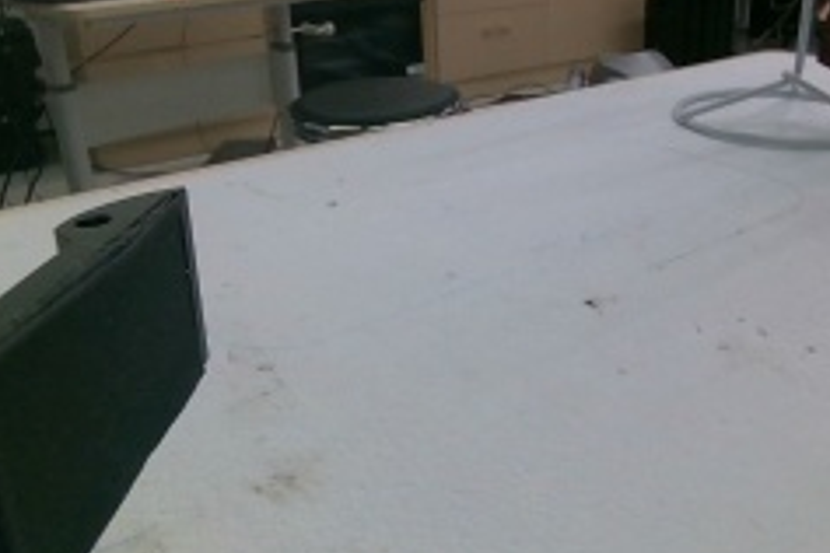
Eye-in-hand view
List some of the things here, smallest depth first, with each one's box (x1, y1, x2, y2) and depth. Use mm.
- black round stool: [291, 77, 459, 144], 1362 mm
- wooden drawer cabinet: [438, 4, 550, 84], 3109 mm

